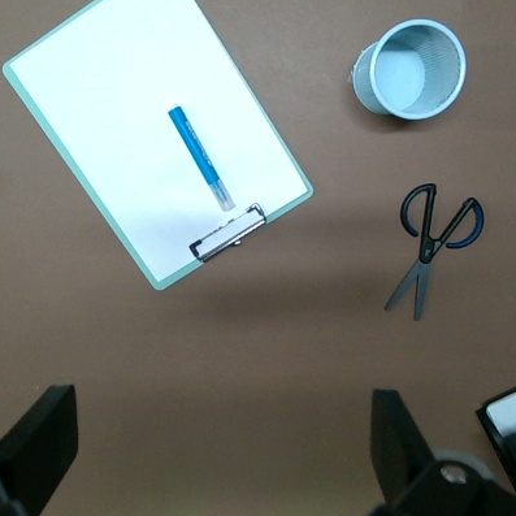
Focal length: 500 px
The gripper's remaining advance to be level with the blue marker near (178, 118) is 41 cm.
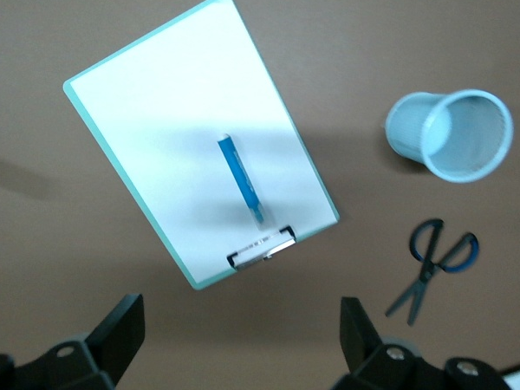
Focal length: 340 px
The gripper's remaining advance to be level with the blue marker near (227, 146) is 25 cm.
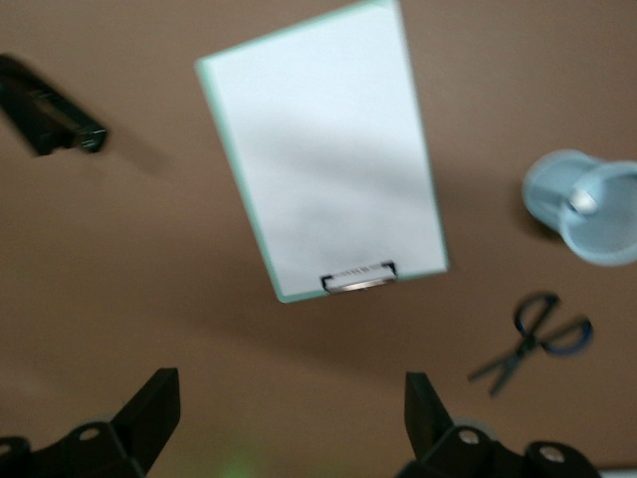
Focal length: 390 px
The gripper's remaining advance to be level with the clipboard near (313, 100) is 29 cm.
